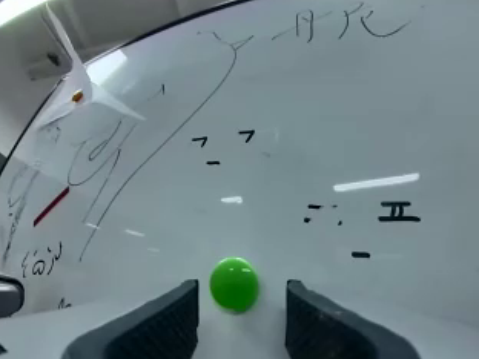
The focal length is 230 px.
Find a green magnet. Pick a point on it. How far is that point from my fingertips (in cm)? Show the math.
Where the fingertips would meet: pixel (232, 273), depth ~ 10.7 cm
Green magnet: pixel (234, 283), depth ~ 12.5 cm
Forward = object depth - fingertip depth = 12.5 - 10.7 = 1.8 cm
Right of the fingertips ~ 0.0 cm
Down from the fingertips ~ 1.5 cm
Straight-line distance = sqrt(forward**2 + right**2 + down**2) = sqrt(1.8**2 + 0.0**2 + 1.5**2) = 2.3 cm
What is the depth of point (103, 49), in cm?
248.5
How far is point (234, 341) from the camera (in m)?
0.113
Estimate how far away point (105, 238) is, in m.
0.185
